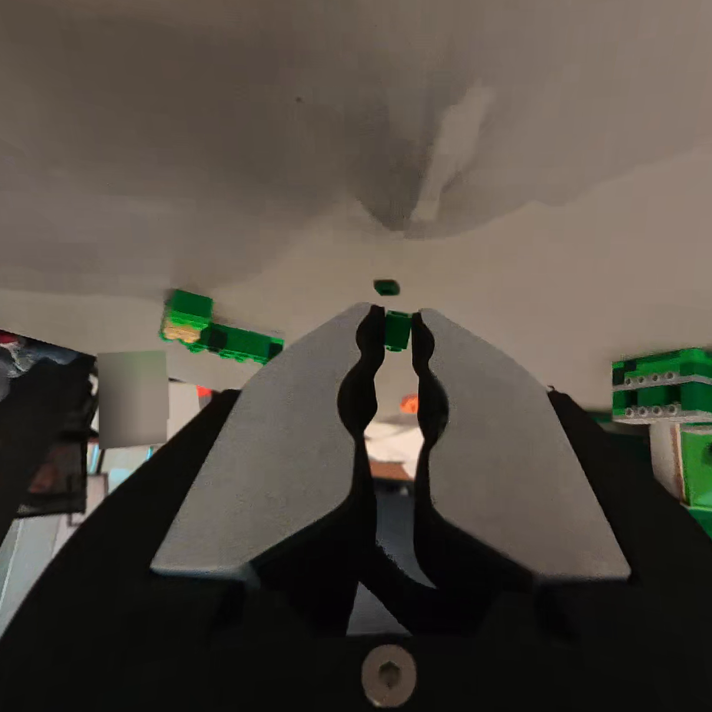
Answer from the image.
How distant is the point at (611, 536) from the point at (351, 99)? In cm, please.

8.8 cm.

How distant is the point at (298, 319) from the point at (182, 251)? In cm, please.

7.7 cm.

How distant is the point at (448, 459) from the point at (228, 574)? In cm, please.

3.7 cm.

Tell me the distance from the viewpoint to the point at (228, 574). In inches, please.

2.5 in.

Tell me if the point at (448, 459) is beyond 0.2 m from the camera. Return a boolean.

False

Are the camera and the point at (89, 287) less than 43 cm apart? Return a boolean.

True

